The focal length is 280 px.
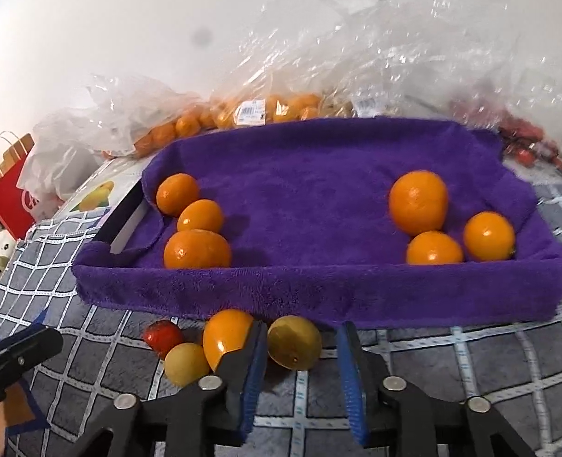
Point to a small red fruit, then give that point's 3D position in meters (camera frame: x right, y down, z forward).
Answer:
(164, 337), at (-0.064, 0.057, 0.136)

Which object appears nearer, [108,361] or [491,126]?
[108,361]

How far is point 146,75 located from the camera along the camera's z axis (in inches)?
17.88

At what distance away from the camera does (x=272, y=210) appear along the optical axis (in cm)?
22.6

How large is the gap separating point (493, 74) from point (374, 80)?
0.142 metres

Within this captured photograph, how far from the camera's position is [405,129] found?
0.260 meters

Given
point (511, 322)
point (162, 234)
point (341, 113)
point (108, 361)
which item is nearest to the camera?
point (511, 322)

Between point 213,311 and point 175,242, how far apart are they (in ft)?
0.152

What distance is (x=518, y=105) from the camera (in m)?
0.261

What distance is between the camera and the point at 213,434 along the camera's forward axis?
0.195 ft

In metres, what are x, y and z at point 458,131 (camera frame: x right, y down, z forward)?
(0.173, -0.102, 0.232)

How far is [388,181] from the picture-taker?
229 millimetres

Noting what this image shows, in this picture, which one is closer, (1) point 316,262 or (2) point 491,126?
(1) point 316,262

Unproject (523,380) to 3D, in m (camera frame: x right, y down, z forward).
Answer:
(0.122, 0.073, 0.088)

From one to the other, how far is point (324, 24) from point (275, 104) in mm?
137

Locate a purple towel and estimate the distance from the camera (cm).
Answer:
(320,293), 13.0 cm

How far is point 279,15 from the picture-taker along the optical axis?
0.986 ft

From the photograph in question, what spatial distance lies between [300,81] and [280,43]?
0.216 ft

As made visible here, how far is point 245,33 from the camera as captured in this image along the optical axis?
331 mm
